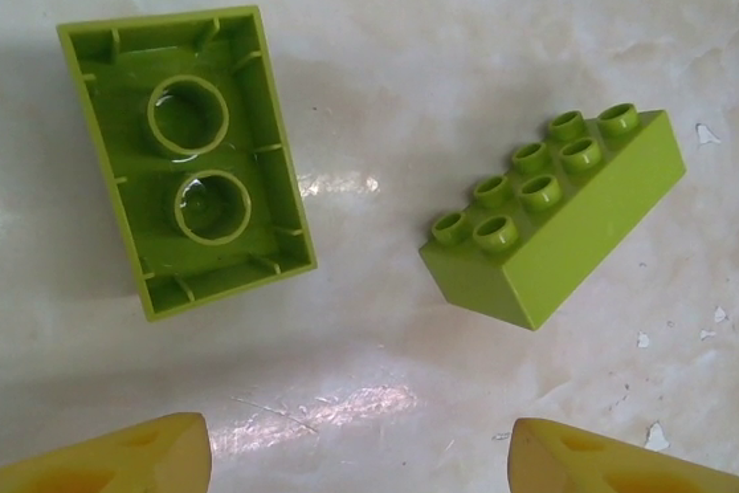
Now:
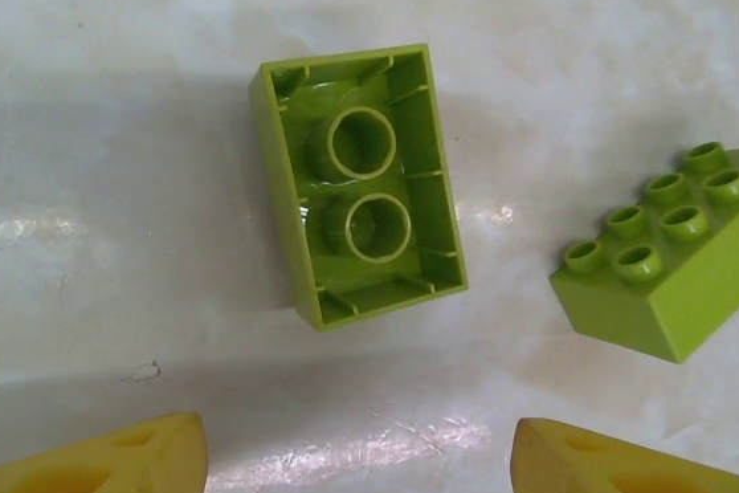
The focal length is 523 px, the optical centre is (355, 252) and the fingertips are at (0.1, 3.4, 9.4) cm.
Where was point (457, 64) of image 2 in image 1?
[313, 29]
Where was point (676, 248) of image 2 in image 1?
[533, 217]
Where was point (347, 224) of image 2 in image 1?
[177, 204]
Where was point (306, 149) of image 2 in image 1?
[138, 123]
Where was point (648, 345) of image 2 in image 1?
[506, 313]
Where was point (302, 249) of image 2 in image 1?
[125, 234]
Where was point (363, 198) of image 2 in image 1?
[194, 175]
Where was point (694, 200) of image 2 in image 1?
[554, 169]
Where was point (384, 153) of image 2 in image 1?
[218, 125]
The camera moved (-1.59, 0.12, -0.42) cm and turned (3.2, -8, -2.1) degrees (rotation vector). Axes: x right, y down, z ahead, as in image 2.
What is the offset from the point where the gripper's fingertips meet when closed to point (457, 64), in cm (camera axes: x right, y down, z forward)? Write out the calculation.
In image 1: (313, 29)
Lens distortion: small
With the camera's turn undone = (313, 29) rotated by (-3.2, 8, 2.1) degrees = (394, 63)
Parallax in x = 394 - 457 = -63 px
Pixels from centre = 394 - 355 = 39 px
Depth = (focal length * move right - pixels from centre * move ahead) / parallax = (523 * (-1.59) - 39 * (-0.42)) / (-63) = (-831.57 - (-16.38)) / (-63) = -815.19 / (-63) = 12.9 cm
Right of the camera = (x - centre x) * depth / focal length = (457 - 355) * 12.9 / 523 = 2.5 cm
Down from the camera = (y - centre y) * depth / focal length = (64 - 252) * 12.9 / 523 = -4.6 cm
Offset = (right, down, depth) - fingertips = (2.5, -4.6, 12.9) - (0.1, 3.4, 9.4) = (2.4, -8.0, 3.5) cm
Between the fingers? no
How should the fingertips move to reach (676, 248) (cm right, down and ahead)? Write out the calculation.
In image 1: (533, 217)
Lens distortion: small
With the camera's turn undone = (533, 217) rotated by (-3.2, 8, 2.1) degrees = (619, 253)
Parallax in x = 619 - 676 = -57 px
Pixels from centre = 619 - 355 = 264 px
Depth = (focal length * move right - pixels from centre * move ahead) / parallax = (523 * (-1.59) - 264 * (-0.42)) / (-57) = (-831.57 - (-110.88)) / (-57) = -720.69 / (-57) = 12.6 cm
Right of the camera = (x - centre x) * depth / focal length = (676 - 355) * 12.6 / 523 = 7.7 cm
Down from the camera = (y - centre y) * depth / focal length = (248 - 252) * 12.6 / 523 = -0.1 cm
Offset = (right, down, depth) - fingertips = (7.7, -0.1, 12.6) - (0.1, 3.4, 9.4) = (7.6, -3.5, 3.2) cm
Between the fingers? no
